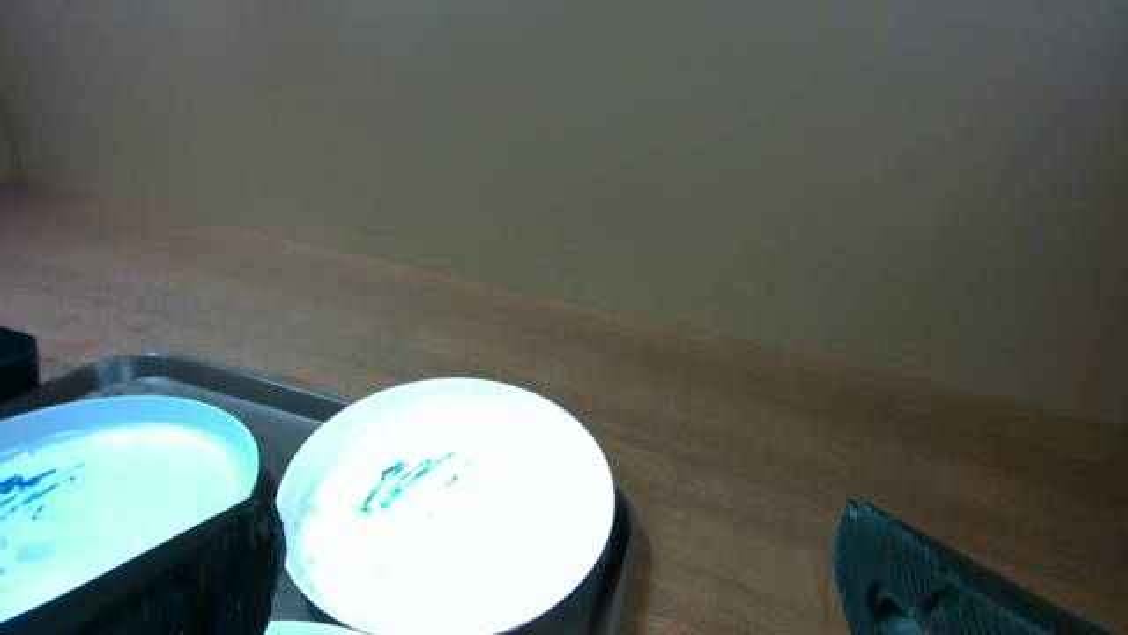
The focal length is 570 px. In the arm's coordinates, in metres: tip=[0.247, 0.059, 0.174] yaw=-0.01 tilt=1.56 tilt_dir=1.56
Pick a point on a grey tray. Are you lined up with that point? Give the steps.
Grey tray: pixel (279, 411)
Where the gripper would land, going straight down: below the image
Gap right in the image ≈ -0.181 m
Gap up in the image ≈ 0.265 m
Image right, in the arm's axes = (cos(yaw), sin(yaw)) = (cos(-0.01), sin(-0.01)) = (1.000, -0.010)
Image up, in the arm's axes = (-sin(yaw), cos(yaw)) = (0.010, 1.000)
Move = gap right × image right + gap up × image up = -0.181 × (1.000, -0.010) + 0.265 × (0.010, 1.000) = (-0.178, 0.267) m
Target = tip + move = (0.247, 0.059) + (-0.178, 0.267) = (0.069, 0.326) m
Distance to move = √((-0.178)² + 0.267²) = 0.321 m
Lined up (within 0.02 m)? 0.321 ≥ 0.02, so no
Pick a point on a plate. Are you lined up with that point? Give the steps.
Plate: pixel (448, 487)
Where the gripper would land, going straight down: below the image
Gap right in the image ≈ -0.047 m
Gap up in the image ≈ 0.192 m
Image right, in the arm's axes = (cos(yaw), sin(yaw)) = (cos(-0.01), sin(-0.01)) = (1.000, -0.010)
Image up, in the arm's axes = (-sin(yaw), cos(yaw)) = (0.010, 1.000)
Move = gap right × image right + gap up × image up = -0.047 × (1.000, -0.010) + 0.192 × (0.010, 1.000) = (-0.045, 0.192) m
Target = tip + move = (0.247, 0.059) + (-0.045, 0.192) = (0.202, 0.251) m
Distance to move = √((-0.045)² + 0.192²) = 0.197 m
Lined up (within 0.02 m)? 0.197 ≥ 0.02, so no
